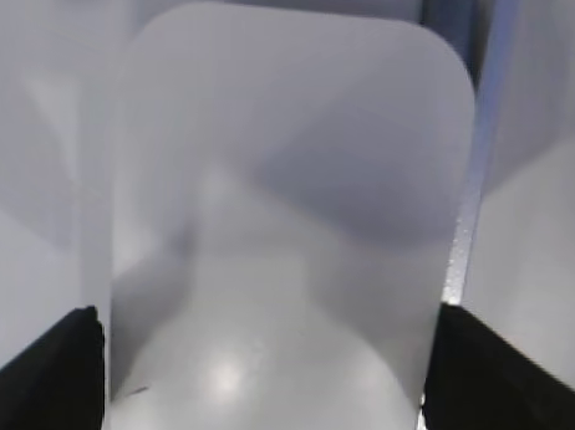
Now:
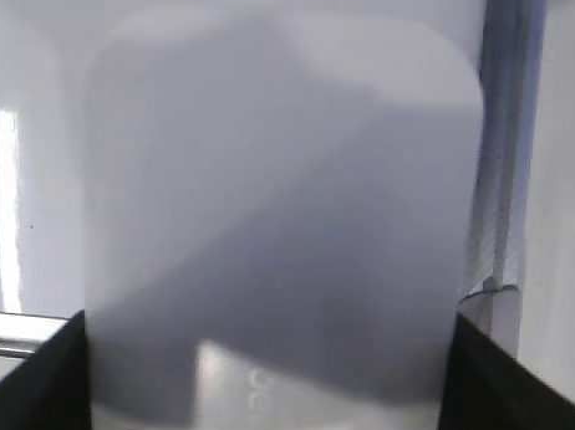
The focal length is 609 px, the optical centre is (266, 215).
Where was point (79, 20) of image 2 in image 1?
out of view
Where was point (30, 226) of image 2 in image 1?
out of view
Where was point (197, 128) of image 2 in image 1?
out of view
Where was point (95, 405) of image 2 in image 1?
on the gripper
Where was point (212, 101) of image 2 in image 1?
out of view
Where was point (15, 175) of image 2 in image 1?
out of view
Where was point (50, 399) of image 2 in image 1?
on the gripper
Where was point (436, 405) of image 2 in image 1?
on the gripper
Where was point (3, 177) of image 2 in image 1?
out of view
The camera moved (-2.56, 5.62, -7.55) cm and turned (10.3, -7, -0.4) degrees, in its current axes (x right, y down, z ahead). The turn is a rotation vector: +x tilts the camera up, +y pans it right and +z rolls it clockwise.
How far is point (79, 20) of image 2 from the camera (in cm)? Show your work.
Match in image 1: out of view, so can't triangulate
Depth ≈ 23.6 cm
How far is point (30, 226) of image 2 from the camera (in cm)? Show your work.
Match in image 1: out of view, so can't triangulate
Depth ≈ 25.6 cm
